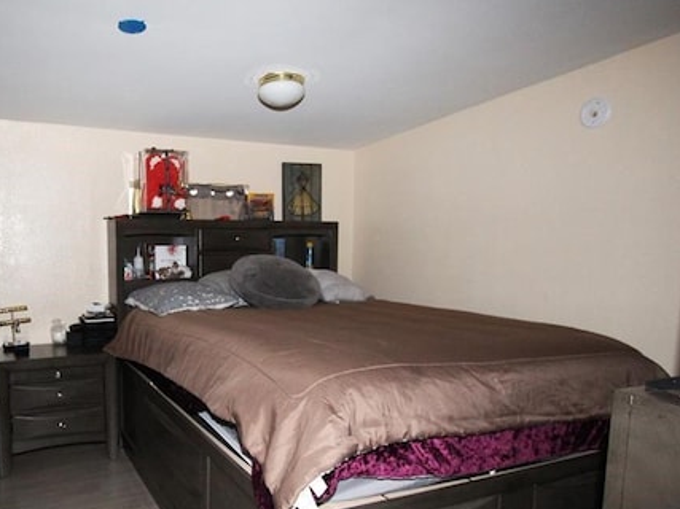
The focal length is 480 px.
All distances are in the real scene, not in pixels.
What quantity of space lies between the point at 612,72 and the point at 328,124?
1617mm

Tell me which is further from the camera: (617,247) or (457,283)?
(457,283)

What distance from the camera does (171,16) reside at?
1.74 metres

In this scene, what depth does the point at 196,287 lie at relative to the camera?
275 centimetres

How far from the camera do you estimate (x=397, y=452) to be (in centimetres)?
137

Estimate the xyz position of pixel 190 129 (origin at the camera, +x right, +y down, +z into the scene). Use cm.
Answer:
(-108, -89, 333)

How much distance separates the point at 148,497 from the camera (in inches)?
92.2

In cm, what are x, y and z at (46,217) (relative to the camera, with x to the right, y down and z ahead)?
(-201, -26, 303)

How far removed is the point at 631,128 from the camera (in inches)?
94.2

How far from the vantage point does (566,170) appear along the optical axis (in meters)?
2.65

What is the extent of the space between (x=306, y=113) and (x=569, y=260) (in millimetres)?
1723

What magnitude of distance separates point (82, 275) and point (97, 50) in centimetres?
175

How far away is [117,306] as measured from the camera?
2959 millimetres

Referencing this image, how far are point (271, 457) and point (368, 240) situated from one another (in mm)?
3024

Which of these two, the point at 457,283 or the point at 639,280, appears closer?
the point at 639,280

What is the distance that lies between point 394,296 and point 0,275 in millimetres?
2833

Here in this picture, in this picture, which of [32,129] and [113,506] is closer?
[113,506]

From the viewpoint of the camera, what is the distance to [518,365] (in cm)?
160

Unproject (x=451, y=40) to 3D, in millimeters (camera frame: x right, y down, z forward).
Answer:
(449, -891, 2132)

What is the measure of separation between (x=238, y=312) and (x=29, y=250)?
5.39 feet

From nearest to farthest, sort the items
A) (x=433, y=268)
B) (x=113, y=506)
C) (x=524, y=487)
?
(x=524, y=487) < (x=113, y=506) < (x=433, y=268)

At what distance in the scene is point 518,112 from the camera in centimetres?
287

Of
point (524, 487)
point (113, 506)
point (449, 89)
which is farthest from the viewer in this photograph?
point (449, 89)
